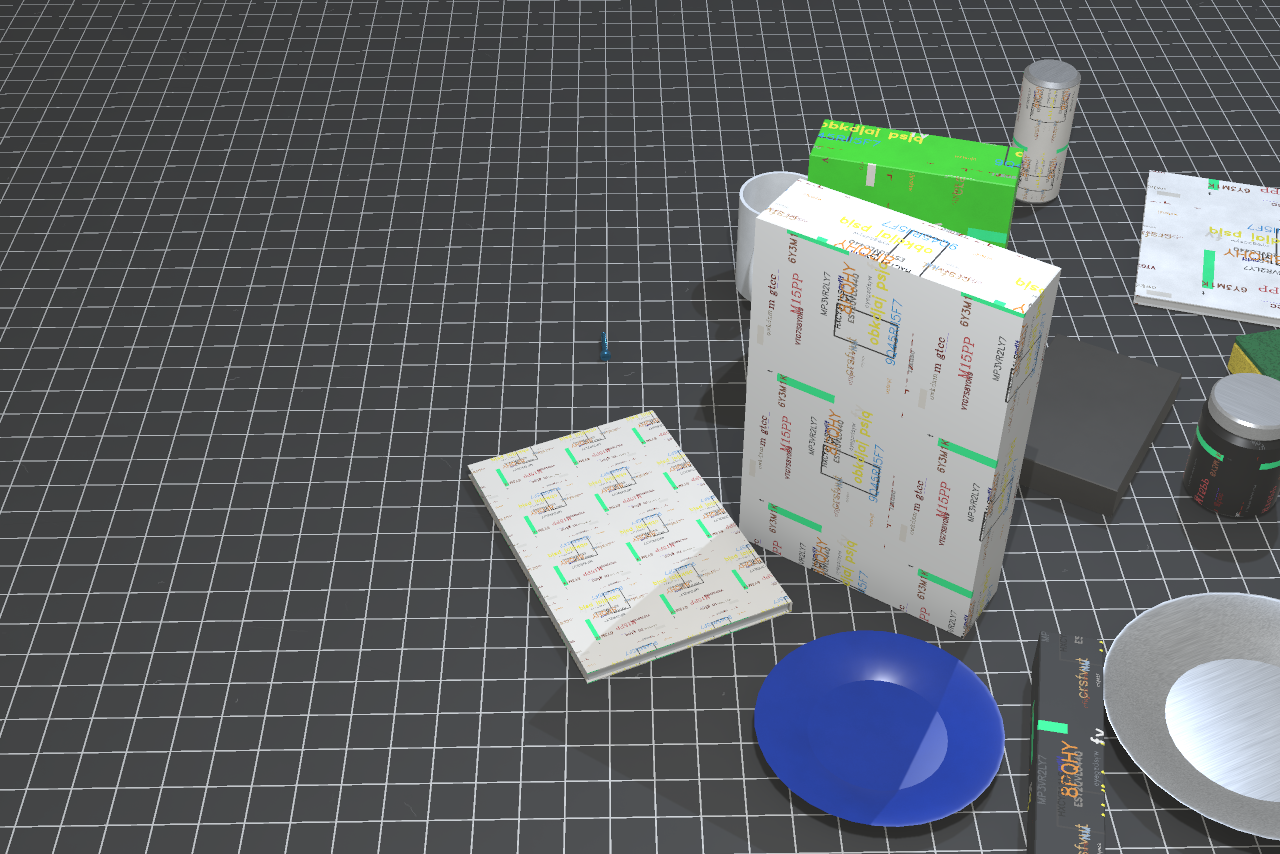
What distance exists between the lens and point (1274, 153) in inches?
67.76

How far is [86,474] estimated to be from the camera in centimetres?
135.0

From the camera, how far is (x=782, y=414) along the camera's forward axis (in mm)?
1193

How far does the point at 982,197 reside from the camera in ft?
4.29

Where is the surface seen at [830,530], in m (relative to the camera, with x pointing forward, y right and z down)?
(1.232, 0.140, 0.076)

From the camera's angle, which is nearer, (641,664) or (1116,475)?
(641,664)

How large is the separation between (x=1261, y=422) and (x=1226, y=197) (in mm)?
460

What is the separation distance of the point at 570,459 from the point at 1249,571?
0.53 m

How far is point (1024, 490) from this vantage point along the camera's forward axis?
1.34 m

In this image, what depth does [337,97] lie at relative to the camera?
71.14 inches

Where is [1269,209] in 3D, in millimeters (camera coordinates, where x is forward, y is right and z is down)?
(1625, 611, -211)

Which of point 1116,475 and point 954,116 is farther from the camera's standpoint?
point 954,116

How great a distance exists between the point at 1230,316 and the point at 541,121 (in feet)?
2.37

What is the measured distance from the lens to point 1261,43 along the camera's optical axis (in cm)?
190.0

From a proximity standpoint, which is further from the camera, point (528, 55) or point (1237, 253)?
point (528, 55)

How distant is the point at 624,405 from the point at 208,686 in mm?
424

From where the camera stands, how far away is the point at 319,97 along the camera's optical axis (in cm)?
180.7

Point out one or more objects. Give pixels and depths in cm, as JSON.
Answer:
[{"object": "plate", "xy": [879, 728], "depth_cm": 114.9}, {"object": "box", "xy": [889, 399], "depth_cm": 112.6}]
